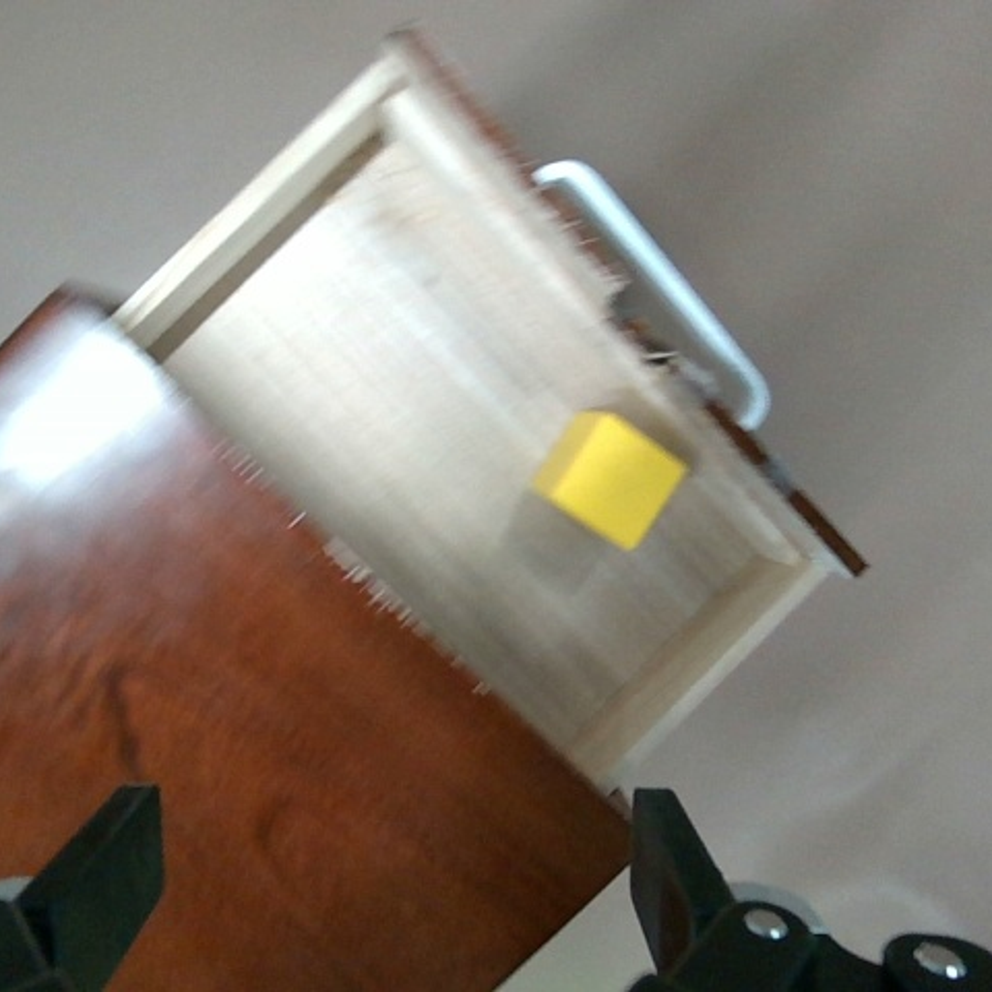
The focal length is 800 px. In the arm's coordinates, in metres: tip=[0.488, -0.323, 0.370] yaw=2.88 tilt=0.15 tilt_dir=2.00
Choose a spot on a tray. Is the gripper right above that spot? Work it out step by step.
Tray: at (443, 393)
Going straight down, the gripper lands at: (382, 526)
Offset right in the picture ~ 0.034 m
Offset up in the picture ~ 0.068 m
Picture right, in the arm's axes = (cos(yaw), sin(yaw)) = (cos(2.88), sin(2.88)) = (-0.966, 0.259)
Picture up, in the arm's axes = (-sin(yaw), cos(yaw)) = (-0.259, -0.966)
Move = offset right * picture right + offset up * picture up = 0.034 * (-0.966, 0.259) + 0.068 * (-0.259, -0.966) = (-0.050, -0.057) m
Target = tip + move = (0.488, -0.323) + (-0.050, -0.057) = (0.438, -0.380) m
Distance to move = sqrt((-0.050)**2 + (-0.057)**2) = 0.076 m
Lined up (within 0.02 m)? 0.076 >= 0.02, so no
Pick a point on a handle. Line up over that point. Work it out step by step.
Handle: at (658, 290)
Going straight down, the gripper lands at: (382, 526)
Offset right in the picture ~ 0.140 m
Offset up in the picture ~ 0.117 m
Picture right, in the arm's axes = (cos(yaw), sin(yaw)) = (cos(2.88), sin(2.88)) = (-0.966, 0.259)
Picture up, in the arm's axes = (-sin(yaw), cos(yaw)) = (-0.259, -0.966)
Move = offset right * picture right + offset up * picture up = 0.140 * (-0.966, 0.259) + 0.117 * (-0.259, -0.966) = (-0.166, -0.077) m
Target = tip + move = (0.488, -0.323) + (-0.166, -0.077) = (0.322, -0.400) m
Distance to move = sqrt((-0.166)**2 + (-0.077)**2) = 0.183 m
Lined up before moving (within 0.02 m)? 0.183 >= 0.02, so no
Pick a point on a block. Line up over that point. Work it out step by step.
Block: at (608, 476)
Going straight down, the gripper lands at: (382, 526)
Offset right in the picture ~ 0.109 m
Offset up in the picture ~ 0.029 m
Picture right, in the arm's axes = (cos(yaw), sin(yaw)) = (cos(2.88), sin(2.88)) = (-0.966, 0.259)
Picture up, in the arm's axes = (-sin(yaw), cos(yaw)) = (-0.259, -0.966)
Move = offset right * picture right + offset up * picture up = 0.109 * (-0.966, 0.259) + 0.029 * (-0.259, -0.966) = (-0.113, 0.000) m
Target = tip + move = (0.488, -0.323) + (-0.113, 0.000) = (0.375, -0.323) m
Distance to move = sqrt((-0.113)**2 + 0.000**2) = 0.113 m
Lined up before moving (within 0.02 m)? 0.113 >= 0.02, so no
